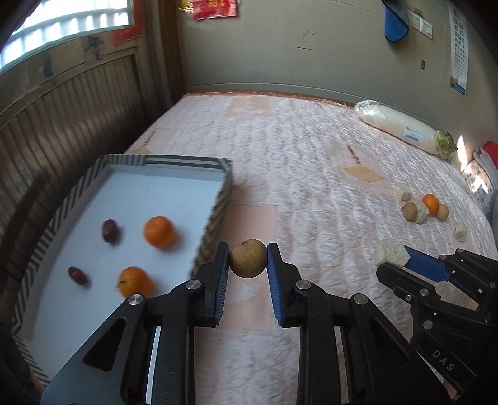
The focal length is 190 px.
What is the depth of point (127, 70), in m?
0.36
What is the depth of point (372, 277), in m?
0.15
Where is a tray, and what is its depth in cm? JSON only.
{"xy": [128, 189], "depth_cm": 23.4}
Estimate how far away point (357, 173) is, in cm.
25.6
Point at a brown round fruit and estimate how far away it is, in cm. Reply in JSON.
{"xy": [248, 256], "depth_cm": 10.8}
